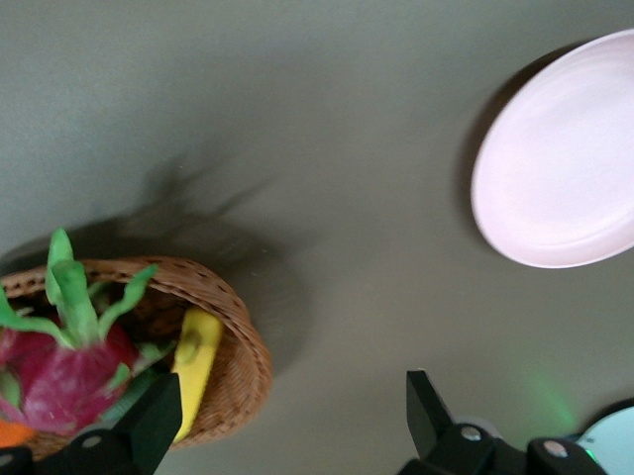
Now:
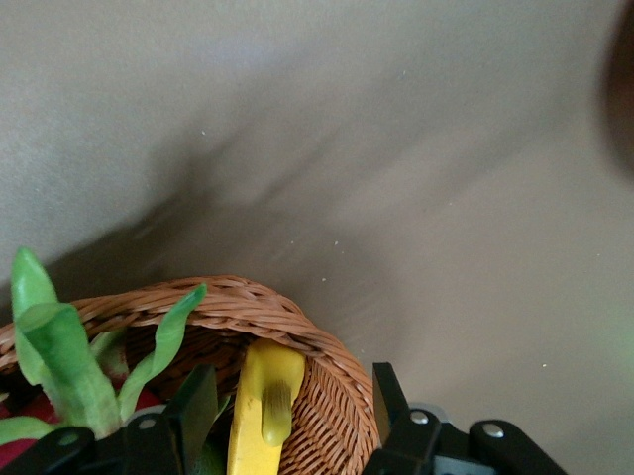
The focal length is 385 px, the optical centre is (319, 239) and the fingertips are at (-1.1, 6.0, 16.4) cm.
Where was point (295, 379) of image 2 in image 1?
[207, 332]
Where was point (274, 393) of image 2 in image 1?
[189, 336]
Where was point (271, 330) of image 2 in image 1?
[200, 299]
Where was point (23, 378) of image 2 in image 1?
[47, 299]
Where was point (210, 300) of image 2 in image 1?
[165, 274]
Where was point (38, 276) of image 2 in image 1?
[65, 242]
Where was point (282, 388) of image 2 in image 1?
[195, 334]
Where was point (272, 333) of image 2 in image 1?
[200, 302]
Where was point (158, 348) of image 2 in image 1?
[125, 297]
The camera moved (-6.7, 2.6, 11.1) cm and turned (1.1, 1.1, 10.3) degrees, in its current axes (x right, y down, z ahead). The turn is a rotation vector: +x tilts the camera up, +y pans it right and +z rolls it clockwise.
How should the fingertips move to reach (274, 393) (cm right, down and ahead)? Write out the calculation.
Same point in image 1: (189, 336)
Lens distortion: small
Corrected for the turn = (189, 336) rotated by (-1.1, -1.1, -10.3) degrees = (200, 367)
Parallax in x = 200 - 274 = -74 px
Pixels from centre = 200 - 319 = -119 px
Depth = (focal length × move right - pixels from centre × move ahead) / parallax = (385 × (-6.7) - (-119) × 11.1) / (-74) = (-2579.5 - (-1320.9)) / (-74) = -1258.6 / (-74) = 17.0 cm
Right of the camera = (x - centre x) × depth / focal length = (274 - 319) × 17.0 / 385 = -2.0 cm
Down from the camera = (y - centre y) × depth / focal length = (393 - 239) × 17.0 / 385 = 6.8 cm
From the fingertips = (right, down, depth) - fingertips = (-2.0, 6.8, 17.0) - (-1.1, 6.0, 16.4) = (-0.9, 0.8, 0.6) cm
Is that point where the fingertips would close? maybe
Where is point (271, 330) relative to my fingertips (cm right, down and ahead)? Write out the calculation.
Same point in image 1: (200, 299)
Lens distortion: small
Corrected for the turn = (200, 299) rotated by (-1.1, -1.1, -10.3) degrees = (205, 328)
Parallax in x = 205 - 271 = -66 px
Pixels from centre = 205 - 319 = -114 px
Depth = (focal length × move right - pixels from centre × move ahead) / parallax = (385 × (-6.7) - (-114) × 11.1) / (-66) = (-2579.5 - (-1265.4)) / (-66) = -1314.1 / (-66) = 19.9 cm
Right of the camera = (x - centre x) × depth / focal length = (271 - 319) × 19.9 / 385 = -2.5 cm
Down from the camera = (y - centre y) × depth / focal length = (330 - 239) × 19.9 / 385 = 4.7 cm
From the fingertips = (right, down, depth) - fingertips = (-2.5, 4.7, 19.9) - (-1.1, 6.0, 16.4) = (-1.4, -1.3, 3.5) cm
Is that point where the fingertips would close? no
